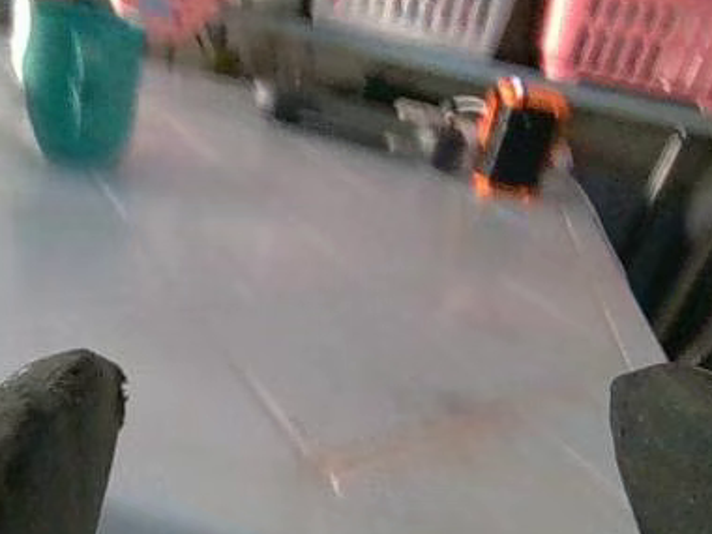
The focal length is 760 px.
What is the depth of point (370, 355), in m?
0.349
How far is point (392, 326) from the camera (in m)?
0.381
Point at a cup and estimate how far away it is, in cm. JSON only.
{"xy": [83, 57], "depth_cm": 44.0}
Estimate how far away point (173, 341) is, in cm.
32.4
